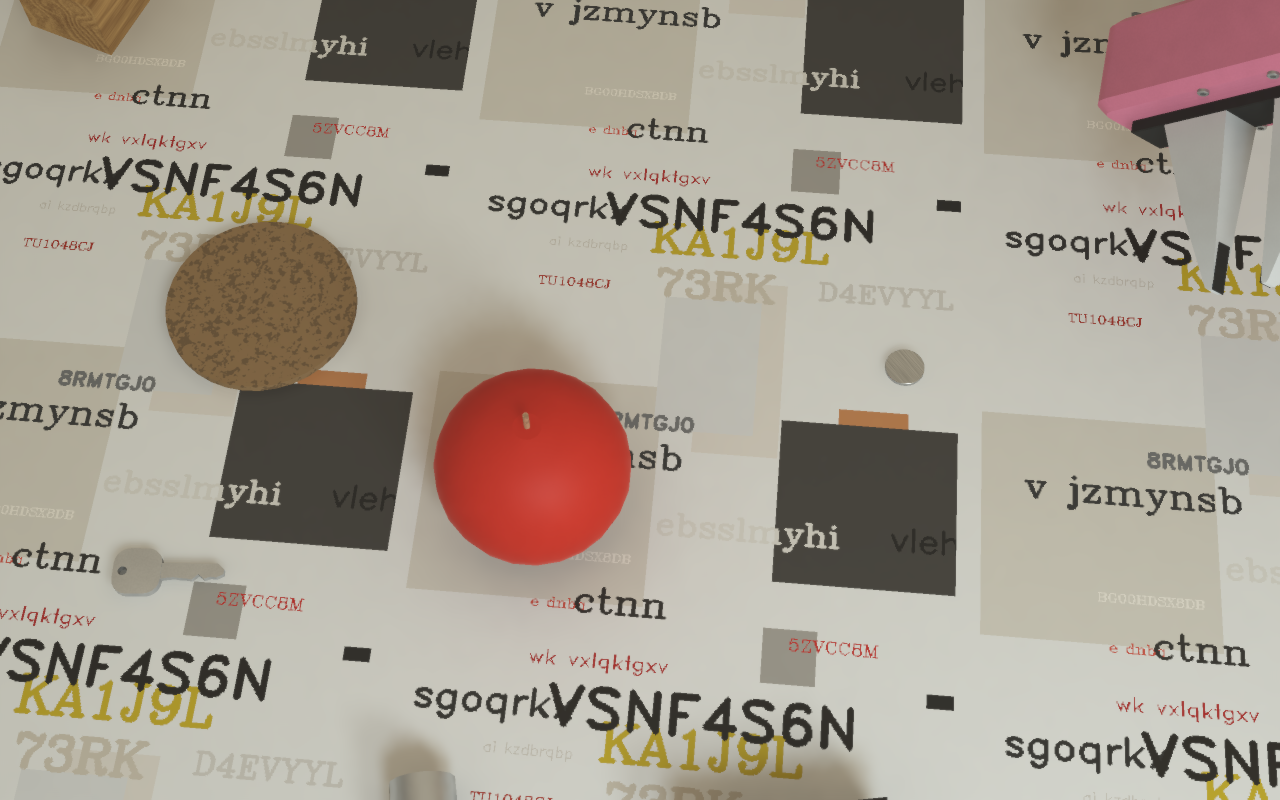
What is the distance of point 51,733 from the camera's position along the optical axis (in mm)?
778

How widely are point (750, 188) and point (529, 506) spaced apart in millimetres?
228

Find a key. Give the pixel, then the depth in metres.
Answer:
(154,572), 0.806 metres

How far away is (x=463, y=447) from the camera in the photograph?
759 millimetres

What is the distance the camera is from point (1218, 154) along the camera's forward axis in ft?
2.506

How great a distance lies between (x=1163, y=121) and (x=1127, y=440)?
0.469 feet

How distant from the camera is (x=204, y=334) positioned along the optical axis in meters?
0.859

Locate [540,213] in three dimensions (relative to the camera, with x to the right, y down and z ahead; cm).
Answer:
(-4.8, -8.9, 89.2)

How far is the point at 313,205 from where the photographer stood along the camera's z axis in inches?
35.24

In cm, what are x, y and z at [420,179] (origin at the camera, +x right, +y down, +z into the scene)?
(-10.6, -10.7, 90.1)

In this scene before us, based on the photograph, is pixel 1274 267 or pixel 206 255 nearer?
pixel 1274 267

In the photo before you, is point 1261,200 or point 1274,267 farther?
point 1261,200

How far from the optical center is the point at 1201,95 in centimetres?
76.7

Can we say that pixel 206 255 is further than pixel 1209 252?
Yes

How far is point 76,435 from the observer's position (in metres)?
0.841

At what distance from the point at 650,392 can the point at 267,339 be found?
178 millimetres

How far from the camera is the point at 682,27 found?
94.1cm

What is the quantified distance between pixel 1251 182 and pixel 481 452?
1.329 ft
